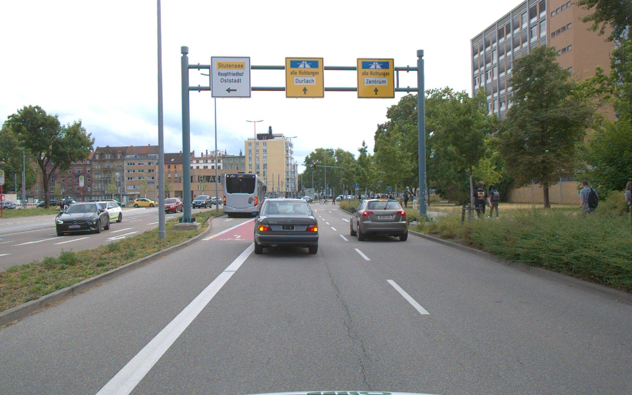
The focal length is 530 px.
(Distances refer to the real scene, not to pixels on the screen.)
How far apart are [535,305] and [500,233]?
5540mm

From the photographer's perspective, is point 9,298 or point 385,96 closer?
point 9,298

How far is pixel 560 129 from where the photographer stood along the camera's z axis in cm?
3830

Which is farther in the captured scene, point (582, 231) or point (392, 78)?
point (392, 78)

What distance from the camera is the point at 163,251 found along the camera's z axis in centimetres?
1328

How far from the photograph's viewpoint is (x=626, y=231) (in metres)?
8.47

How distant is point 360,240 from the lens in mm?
18439

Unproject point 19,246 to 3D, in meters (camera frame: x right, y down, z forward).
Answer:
(-11.03, 1.82, 19.41)

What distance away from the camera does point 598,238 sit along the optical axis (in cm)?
820

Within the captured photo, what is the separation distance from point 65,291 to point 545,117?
34868 millimetres

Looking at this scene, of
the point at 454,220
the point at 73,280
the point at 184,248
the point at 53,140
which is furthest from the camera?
the point at 53,140

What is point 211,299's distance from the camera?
7819 mm

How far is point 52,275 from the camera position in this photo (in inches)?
352

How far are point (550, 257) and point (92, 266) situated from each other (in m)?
8.97

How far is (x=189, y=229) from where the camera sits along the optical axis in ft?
74.8

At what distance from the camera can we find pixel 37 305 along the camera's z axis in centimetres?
680

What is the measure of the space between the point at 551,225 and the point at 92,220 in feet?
68.3

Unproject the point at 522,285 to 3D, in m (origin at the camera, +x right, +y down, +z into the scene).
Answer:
(3.39, 1.47, 8.97)

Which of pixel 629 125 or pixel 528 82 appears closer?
pixel 629 125

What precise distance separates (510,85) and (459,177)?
54.9 feet

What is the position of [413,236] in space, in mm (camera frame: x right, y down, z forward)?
(3543, 1539, 20422)

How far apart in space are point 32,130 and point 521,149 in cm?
4929

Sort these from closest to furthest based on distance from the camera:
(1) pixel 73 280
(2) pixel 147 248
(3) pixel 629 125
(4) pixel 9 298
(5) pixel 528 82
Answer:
(4) pixel 9 298 < (1) pixel 73 280 < (2) pixel 147 248 < (3) pixel 629 125 < (5) pixel 528 82
